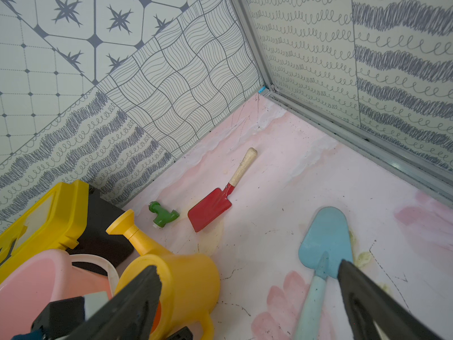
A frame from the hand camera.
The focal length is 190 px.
Swiping the red spade toward the gripper: right or left, from the camera's view?
right

In the camera's view, which way, left or right, should the red spade be pushed to move it away from the gripper?
left

